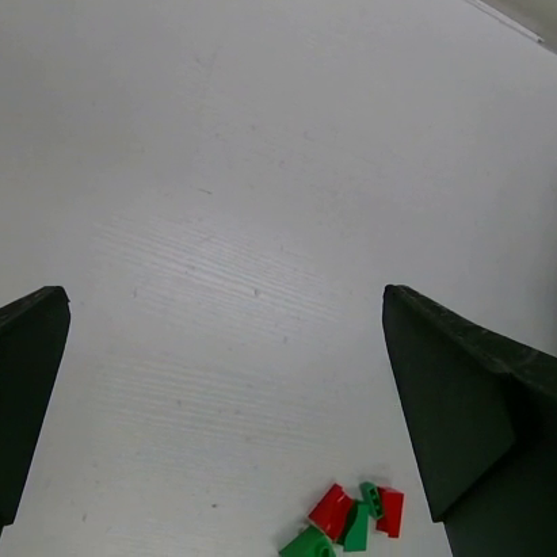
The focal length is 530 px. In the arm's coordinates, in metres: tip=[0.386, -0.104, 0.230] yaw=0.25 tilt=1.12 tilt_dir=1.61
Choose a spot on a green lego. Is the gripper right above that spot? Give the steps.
Green lego: pixel (312, 537)
Going straight down, the gripper lands at: (105, 322)
Gap right in the image: about 0.145 m
Gap up in the image: about -0.148 m
Image right, in the arm's axes = (cos(yaw), sin(yaw)) = (cos(0.25), sin(0.25)) = (0.969, 0.247)
Image up, in the arm's axes = (-sin(yaw), cos(yaw)) = (-0.247, 0.969)
Move = gap right * image right + gap up * image up = 0.145 * (0.969, 0.247) + (-0.148) * (-0.247, 0.969) = (0.177, -0.108) m
Target = tip + move = (0.386, -0.104) + (0.177, -0.108) = (0.563, -0.212) m
Length of the move = sqrt(0.177^2 + (-0.108)^2) = 0.207 m
Lined up (within 0.02 m)? 0.207 >= 0.02, so no
